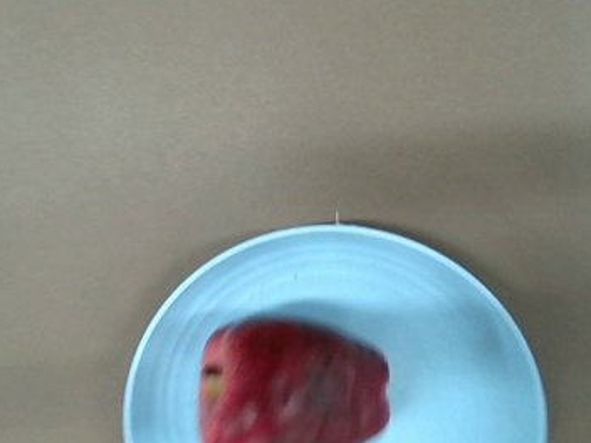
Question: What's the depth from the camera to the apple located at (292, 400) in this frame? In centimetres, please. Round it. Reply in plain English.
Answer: Approximately 26 cm.

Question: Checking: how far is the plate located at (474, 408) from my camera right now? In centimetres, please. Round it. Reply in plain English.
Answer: It's roughly 31 cm from the lens.

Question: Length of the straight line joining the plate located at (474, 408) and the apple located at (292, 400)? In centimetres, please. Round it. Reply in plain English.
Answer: 10 cm

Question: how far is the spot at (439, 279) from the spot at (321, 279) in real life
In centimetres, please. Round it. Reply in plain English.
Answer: That's roughly 5 cm.

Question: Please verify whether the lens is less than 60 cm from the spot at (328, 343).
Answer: yes

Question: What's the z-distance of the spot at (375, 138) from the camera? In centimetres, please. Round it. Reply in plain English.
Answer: It's roughly 31 cm from the lens.

